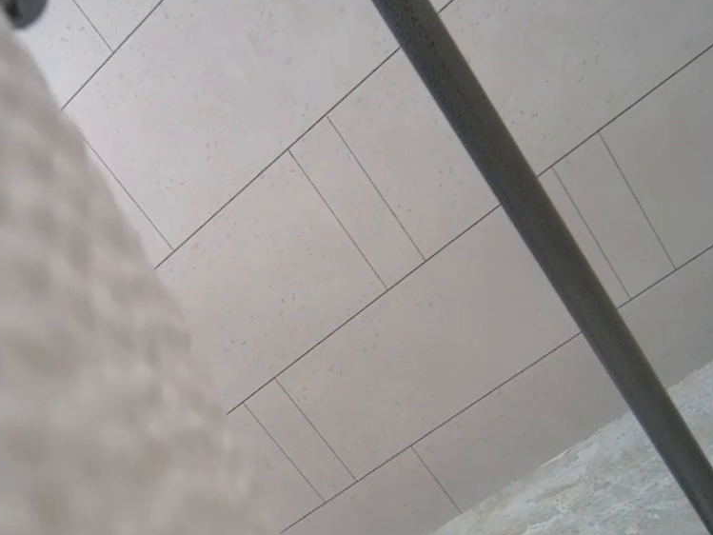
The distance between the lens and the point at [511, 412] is 0.573 m.
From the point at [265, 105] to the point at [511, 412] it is 0.323 m.
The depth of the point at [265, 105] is 0.519 m.
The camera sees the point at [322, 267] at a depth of 0.549 m.
